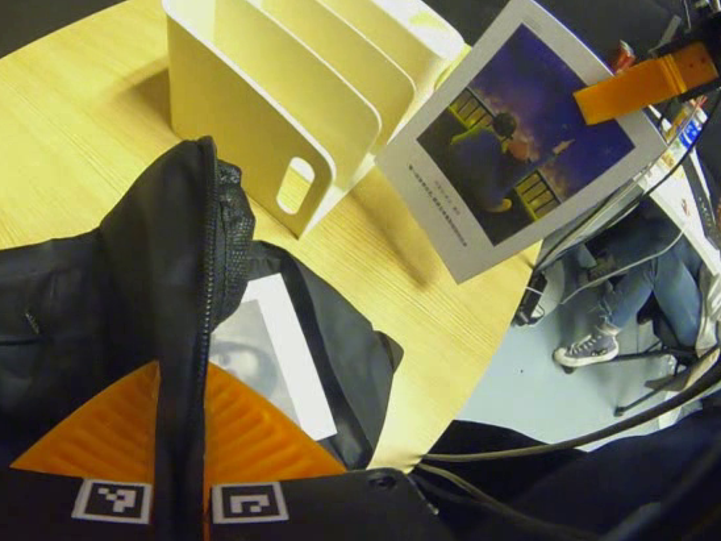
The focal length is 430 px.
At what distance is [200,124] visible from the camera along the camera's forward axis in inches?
14.82

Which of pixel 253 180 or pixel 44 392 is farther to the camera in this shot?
pixel 253 180

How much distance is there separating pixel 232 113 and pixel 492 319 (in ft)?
1.24

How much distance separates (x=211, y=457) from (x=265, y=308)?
0.27 m

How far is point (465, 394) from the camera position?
0.43m

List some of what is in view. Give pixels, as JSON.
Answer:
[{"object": "seated person", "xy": [665, 277]}]

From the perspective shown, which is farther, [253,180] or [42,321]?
[253,180]

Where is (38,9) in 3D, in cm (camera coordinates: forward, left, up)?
(33.8, 39.9, 40.8)

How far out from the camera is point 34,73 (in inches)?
14.59

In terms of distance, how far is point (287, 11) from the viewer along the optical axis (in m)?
0.40

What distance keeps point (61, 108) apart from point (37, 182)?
0.424 ft

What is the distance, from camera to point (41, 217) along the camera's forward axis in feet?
1.05

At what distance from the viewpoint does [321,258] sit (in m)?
0.42

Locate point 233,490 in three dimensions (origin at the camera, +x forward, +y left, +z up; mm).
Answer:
(74, 20, -52)

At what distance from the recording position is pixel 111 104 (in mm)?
399

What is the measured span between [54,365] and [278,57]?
38.3cm

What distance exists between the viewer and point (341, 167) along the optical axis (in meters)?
0.43

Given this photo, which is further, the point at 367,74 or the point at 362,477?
the point at 367,74
